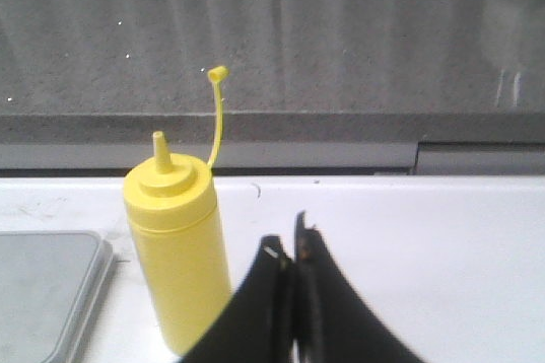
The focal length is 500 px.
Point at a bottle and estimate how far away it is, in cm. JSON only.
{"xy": [169, 195], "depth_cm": 32.3}
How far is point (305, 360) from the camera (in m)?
0.086
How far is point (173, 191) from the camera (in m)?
0.323
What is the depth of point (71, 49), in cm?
70.7
